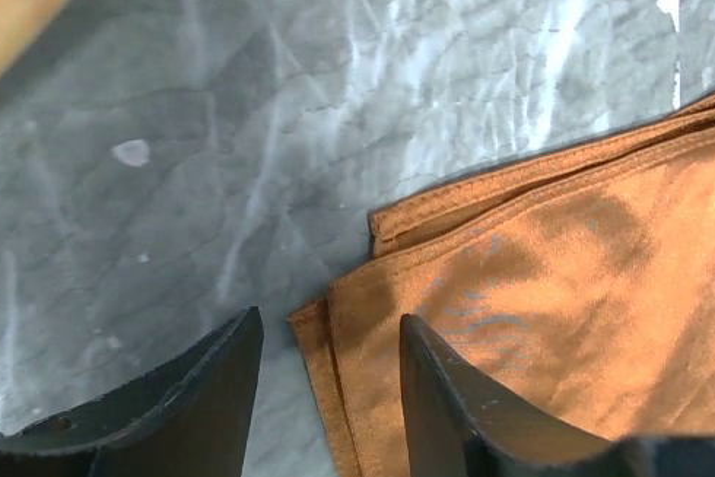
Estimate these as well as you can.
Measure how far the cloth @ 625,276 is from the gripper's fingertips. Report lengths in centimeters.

Approx. 13.3 cm

